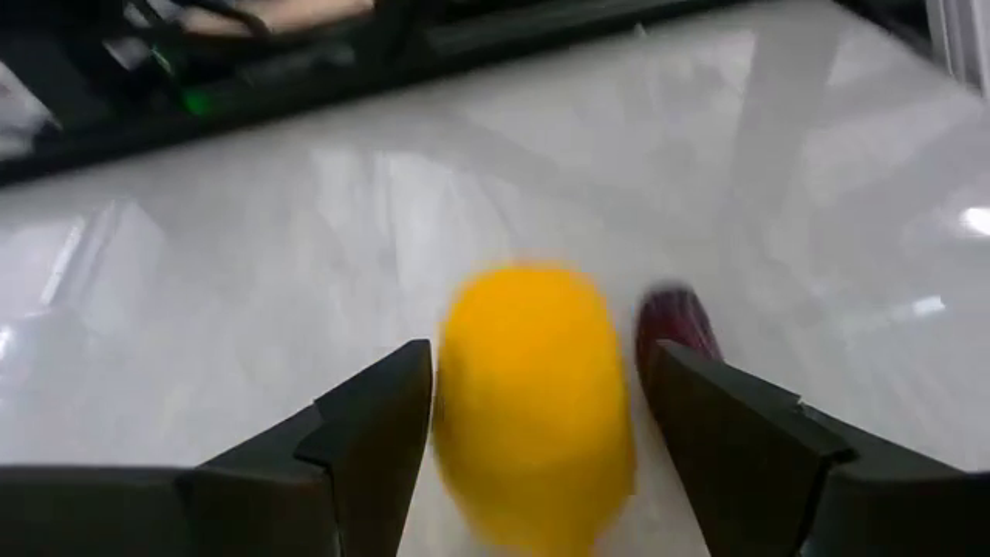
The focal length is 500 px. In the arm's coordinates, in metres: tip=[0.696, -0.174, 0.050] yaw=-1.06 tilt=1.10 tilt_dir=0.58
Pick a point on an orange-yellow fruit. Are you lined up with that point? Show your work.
Orange-yellow fruit: pixel (534, 406)
Spot straight below the gripper: (545, 370)
Error right in the image ≈ -0.002 m
Error up in the image ≈ -0.014 m
Image right, in the arm's axes = (cos(yaw), sin(yaw)) = (cos(-1.06), sin(-1.06)) = (0.489, -0.872)
Image up, in the arm's axes = (-sin(yaw), cos(yaw)) = (0.872, 0.489)
Move = error right × image right + error up × image up = -0.002 × (0.489, -0.872) + (-0.014) × (0.872, 0.489) = (-0.013, -0.005) m
Target = tip + move = (0.696, -0.174) + (-0.013, -0.005) = (0.683, -0.179) m
Distance to move = √((-0.013)² + (-0.005)²) = 0.014 m
Lined up (within 0.02 m)? 0.014 < 0.02, so yes
